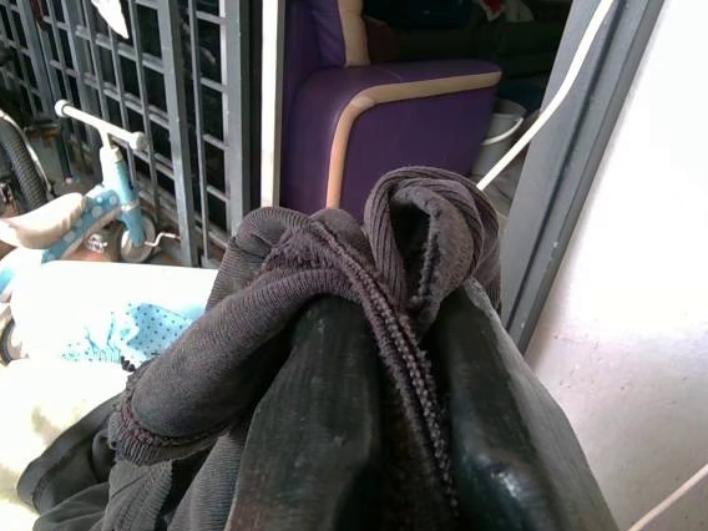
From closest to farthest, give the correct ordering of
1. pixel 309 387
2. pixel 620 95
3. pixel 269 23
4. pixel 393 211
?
pixel 309 387 < pixel 393 211 < pixel 620 95 < pixel 269 23

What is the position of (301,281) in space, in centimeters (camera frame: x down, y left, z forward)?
(0.2, 0.8, 7.5)

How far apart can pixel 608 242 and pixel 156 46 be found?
1082 mm

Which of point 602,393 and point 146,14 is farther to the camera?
point 146,14

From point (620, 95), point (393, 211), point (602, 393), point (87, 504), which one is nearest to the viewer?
point (393, 211)

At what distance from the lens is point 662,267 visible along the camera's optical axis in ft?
2.155

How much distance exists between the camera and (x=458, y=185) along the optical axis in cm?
8.7

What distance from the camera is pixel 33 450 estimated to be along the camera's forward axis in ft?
0.957

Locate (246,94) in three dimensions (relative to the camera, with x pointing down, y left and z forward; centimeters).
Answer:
(-36.6, 23.0, 107.6)

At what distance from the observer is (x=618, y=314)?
0.719 metres

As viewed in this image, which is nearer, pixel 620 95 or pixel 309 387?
pixel 309 387

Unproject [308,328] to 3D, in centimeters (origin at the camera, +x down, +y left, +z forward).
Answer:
(0.9, 0.6, 7.2)

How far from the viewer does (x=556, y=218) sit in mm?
686

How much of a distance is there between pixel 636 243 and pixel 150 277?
59.9cm

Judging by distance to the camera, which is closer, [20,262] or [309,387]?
[309,387]

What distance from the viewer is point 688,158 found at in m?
0.593

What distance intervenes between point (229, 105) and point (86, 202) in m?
0.437

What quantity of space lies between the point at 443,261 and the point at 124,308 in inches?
12.75

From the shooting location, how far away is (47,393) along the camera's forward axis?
1.052 ft

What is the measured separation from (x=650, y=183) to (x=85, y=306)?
637mm

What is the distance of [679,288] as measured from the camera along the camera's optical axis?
64.9 cm

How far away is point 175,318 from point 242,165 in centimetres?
83.6

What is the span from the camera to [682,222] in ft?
2.042
